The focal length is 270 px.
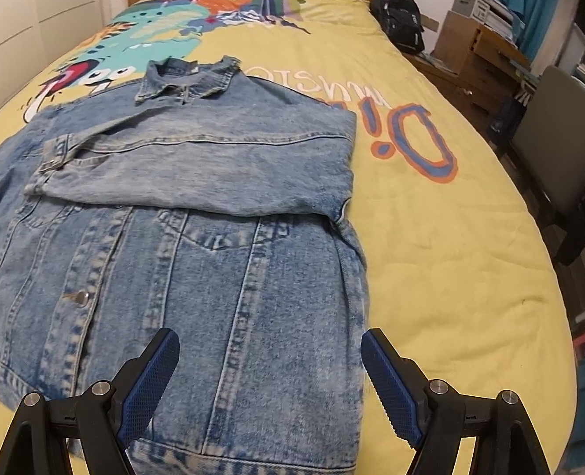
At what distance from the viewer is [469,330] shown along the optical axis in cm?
22.1

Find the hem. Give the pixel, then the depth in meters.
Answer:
[243,466], 0.133 meters

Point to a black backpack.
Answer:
(399, 16)

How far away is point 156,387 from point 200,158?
24.8cm

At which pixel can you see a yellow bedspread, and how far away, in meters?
(454,238), 0.280 meters

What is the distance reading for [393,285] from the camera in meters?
0.23

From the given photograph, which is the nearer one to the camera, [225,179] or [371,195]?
[225,179]

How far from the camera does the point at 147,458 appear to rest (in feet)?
0.41

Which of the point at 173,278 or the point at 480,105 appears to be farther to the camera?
the point at 480,105

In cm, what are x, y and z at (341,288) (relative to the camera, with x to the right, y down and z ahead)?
(4.0, 4.1, 21.4)

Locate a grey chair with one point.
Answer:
[563, 141]

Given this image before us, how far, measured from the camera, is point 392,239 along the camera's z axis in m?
0.26

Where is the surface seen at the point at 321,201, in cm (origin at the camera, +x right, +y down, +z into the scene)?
(2.6, -3.2, 23.6)

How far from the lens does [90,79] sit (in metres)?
0.42

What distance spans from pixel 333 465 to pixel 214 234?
0.677 feet

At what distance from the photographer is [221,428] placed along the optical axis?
15.0 cm

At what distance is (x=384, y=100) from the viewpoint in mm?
468

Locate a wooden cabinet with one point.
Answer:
(480, 58)

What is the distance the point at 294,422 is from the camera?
156 millimetres

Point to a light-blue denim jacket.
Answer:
(172,238)

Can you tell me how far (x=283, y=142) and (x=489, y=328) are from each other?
1.025ft

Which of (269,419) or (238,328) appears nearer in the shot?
(269,419)

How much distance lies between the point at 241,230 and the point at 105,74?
56.9 centimetres
